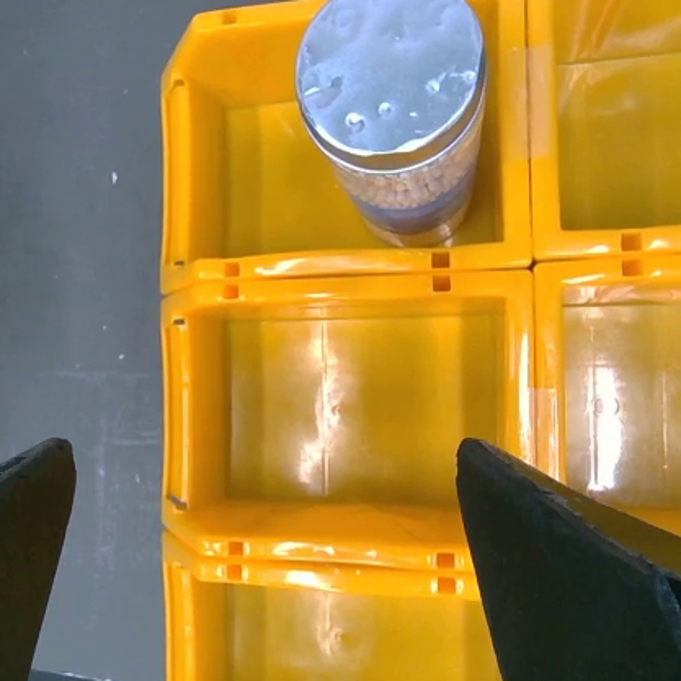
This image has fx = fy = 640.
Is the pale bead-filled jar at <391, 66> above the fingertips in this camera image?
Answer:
Yes.
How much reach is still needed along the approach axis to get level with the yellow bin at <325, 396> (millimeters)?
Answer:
Looks like 128mm.
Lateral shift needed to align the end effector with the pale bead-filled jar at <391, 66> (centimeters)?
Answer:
Estimate: 3.7cm to the right.
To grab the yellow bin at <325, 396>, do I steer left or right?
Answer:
Pretty sure it's right.
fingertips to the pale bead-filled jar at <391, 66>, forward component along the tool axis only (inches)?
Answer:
About 4.3in, forward only.
